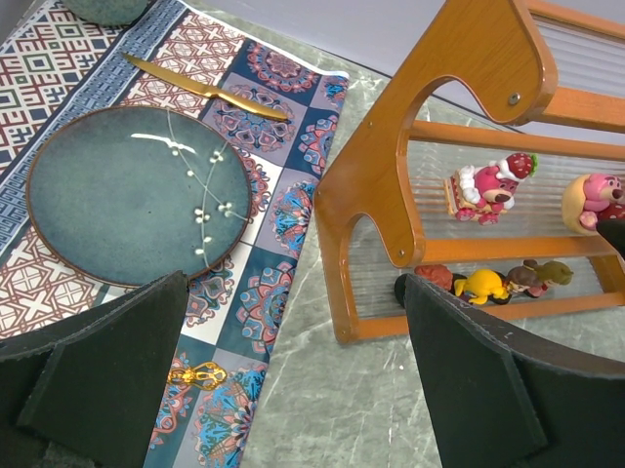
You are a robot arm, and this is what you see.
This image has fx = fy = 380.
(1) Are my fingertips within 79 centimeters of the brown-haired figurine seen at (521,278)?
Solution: yep
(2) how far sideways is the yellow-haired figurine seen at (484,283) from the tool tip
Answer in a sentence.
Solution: The lateral move that lines the hand up with the yellow-haired figurine seen at (484,283) is 20.1 centimeters to the right.
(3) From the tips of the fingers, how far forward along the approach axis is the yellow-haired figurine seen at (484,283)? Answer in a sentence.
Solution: The along-axis distance from the fingertips to the yellow-haired figurine seen at (484,283) works out to 15.5 centimeters.
